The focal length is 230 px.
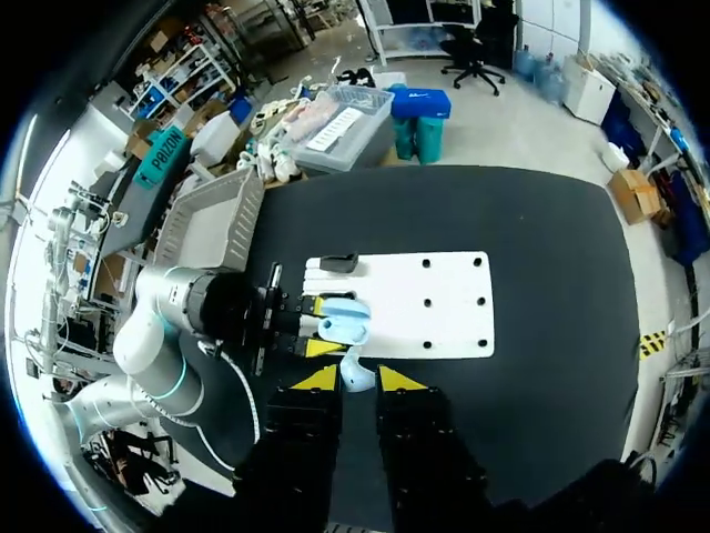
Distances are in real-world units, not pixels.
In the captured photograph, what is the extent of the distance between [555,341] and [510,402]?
118 millimetres

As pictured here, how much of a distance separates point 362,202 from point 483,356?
13.08 inches

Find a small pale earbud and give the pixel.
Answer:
(355, 373)

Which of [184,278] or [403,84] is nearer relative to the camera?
[184,278]

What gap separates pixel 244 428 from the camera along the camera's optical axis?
0.347m

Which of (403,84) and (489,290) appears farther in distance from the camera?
(403,84)

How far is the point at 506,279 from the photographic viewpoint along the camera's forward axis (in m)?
0.312

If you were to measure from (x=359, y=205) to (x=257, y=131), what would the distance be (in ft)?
3.054

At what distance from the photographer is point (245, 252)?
447 millimetres

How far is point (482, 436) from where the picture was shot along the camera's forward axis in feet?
0.831

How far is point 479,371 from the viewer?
286mm

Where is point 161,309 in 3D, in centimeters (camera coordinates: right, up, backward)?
(-28.1, -4.3, -24.2)

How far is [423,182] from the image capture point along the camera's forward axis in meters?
0.399

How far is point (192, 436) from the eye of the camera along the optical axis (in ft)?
1.206

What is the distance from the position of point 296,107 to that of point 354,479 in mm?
1253

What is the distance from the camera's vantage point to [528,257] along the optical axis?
1.018 feet

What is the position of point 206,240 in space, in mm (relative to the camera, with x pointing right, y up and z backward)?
(-405, 102, -520)

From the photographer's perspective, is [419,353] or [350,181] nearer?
[419,353]

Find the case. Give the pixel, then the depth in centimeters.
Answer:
(347,322), 22.0 centimeters
